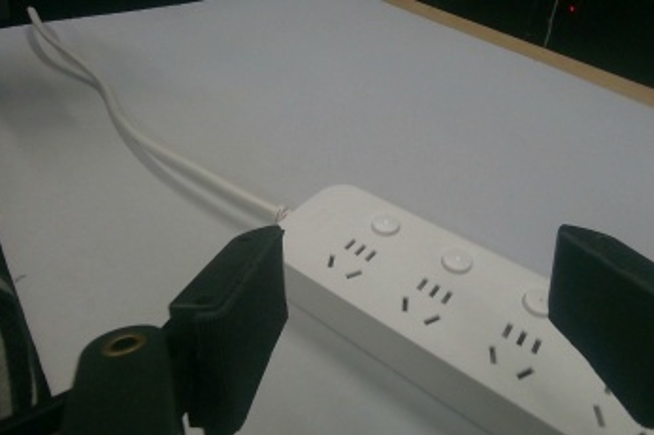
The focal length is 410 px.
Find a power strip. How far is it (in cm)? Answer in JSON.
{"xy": [438, 306], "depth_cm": 18.0}
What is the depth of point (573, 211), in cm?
28.0
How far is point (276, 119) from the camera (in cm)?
34.8
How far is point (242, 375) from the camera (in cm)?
7.1
